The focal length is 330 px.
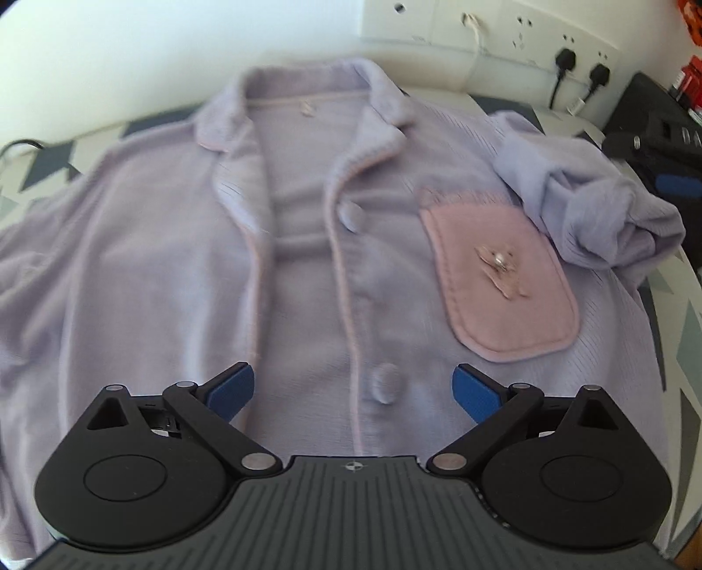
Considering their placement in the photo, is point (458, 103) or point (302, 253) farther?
point (458, 103)

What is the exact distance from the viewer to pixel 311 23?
266mm

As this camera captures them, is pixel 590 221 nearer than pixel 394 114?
Yes

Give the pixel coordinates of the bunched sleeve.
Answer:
(584,210)

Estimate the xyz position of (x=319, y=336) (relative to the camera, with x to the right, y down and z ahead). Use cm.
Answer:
(-1.8, 2.6, 17.1)

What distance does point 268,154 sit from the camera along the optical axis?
25.5 centimetres

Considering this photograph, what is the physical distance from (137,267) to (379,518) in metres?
0.203

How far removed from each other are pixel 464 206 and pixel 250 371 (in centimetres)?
18.7

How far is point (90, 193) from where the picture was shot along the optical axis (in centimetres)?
21.9

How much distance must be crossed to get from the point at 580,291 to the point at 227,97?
1.156 ft

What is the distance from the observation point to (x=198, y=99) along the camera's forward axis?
31.6 cm

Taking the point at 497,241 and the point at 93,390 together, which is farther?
the point at 497,241

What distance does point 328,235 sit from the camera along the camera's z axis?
20.2 cm

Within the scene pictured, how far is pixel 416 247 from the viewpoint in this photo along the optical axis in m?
0.205

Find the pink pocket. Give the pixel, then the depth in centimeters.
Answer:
(495, 279), 19.7 centimeters

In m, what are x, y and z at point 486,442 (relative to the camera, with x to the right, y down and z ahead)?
(0.031, 0.036, 0.065)

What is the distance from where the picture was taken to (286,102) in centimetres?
29.4

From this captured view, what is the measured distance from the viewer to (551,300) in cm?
19.4

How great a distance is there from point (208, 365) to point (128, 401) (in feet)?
0.295
